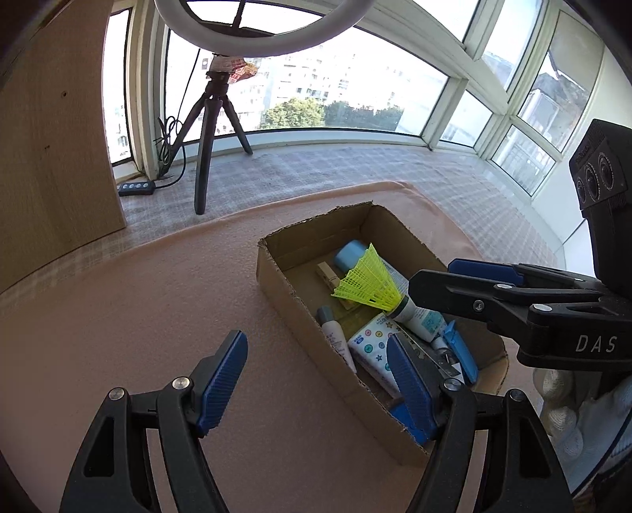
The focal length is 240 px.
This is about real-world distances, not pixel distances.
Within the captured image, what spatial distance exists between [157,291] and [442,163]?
2.918 ft

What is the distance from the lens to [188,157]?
1.196 ft

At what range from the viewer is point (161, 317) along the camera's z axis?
205 mm

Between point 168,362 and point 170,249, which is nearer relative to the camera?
point 168,362

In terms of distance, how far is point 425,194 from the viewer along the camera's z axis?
504mm

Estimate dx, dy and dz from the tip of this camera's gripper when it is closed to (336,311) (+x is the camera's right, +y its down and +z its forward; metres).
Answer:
(0.021, 0.011, 0.123)

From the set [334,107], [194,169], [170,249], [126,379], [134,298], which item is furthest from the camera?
[334,107]

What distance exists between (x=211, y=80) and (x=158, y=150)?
144 mm

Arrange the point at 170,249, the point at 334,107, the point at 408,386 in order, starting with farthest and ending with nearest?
the point at 334,107
the point at 170,249
the point at 408,386

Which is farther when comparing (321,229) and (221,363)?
(321,229)

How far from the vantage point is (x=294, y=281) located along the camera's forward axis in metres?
0.265

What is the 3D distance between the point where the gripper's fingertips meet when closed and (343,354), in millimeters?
90

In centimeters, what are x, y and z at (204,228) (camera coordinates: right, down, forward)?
(-14.4, -5.2, 28.4)

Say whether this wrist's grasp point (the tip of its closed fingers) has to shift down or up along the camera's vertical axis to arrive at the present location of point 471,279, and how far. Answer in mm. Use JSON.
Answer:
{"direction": "up", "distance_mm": 30}

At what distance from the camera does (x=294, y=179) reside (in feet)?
1.322

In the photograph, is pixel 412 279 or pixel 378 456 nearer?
pixel 412 279

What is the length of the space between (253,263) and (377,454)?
0.244m

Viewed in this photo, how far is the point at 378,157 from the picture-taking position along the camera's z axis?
0.565 m

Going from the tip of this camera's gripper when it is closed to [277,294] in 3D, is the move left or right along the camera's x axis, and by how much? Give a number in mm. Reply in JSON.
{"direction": "left", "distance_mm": 35}

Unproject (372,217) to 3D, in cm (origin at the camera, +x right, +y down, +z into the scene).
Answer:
(7.1, -6.7, 30.5)

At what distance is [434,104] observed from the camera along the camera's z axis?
0.663 metres

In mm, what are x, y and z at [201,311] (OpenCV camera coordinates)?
(-117, 43, 222)

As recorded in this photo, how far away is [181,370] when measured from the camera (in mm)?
182

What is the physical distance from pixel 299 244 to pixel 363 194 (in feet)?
0.718

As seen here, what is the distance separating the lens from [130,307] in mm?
199

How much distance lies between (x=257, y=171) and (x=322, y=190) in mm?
120

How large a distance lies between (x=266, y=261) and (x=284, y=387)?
11.4 centimetres
